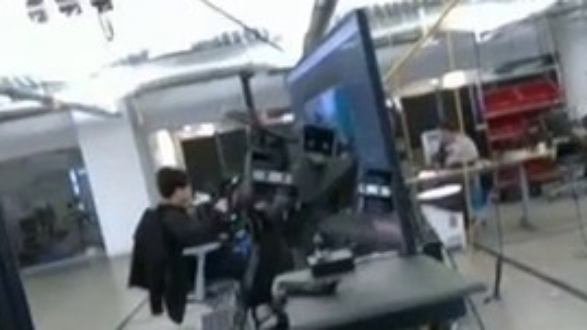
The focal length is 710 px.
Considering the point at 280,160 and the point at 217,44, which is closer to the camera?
the point at 280,160

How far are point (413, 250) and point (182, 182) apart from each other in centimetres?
294.1

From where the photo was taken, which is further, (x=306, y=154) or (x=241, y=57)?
(x=241, y=57)

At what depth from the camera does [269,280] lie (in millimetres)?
1009

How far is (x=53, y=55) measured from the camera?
4.655 meters

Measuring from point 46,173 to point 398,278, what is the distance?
3871 mm

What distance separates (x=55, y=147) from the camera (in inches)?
192.84

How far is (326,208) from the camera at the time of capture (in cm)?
81.9

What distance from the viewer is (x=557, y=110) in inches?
197.48

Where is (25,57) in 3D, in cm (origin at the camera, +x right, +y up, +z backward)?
(-164.2, 64.1, -463.9)

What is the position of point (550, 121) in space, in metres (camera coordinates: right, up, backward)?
(1.855, 0.313, -5.017)

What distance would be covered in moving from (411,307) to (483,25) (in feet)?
13.112

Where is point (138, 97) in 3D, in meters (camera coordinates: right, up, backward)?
(-1.009, 0.430, -4.880)

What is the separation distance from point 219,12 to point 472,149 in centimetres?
195.3

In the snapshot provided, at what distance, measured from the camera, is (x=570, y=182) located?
16.680 feet

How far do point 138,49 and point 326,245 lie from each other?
330.1 centimetres

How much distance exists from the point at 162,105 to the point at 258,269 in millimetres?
4011

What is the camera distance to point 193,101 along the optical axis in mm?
4876

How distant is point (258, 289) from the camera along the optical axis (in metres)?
1.041

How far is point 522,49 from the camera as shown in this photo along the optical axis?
4977 millimetres
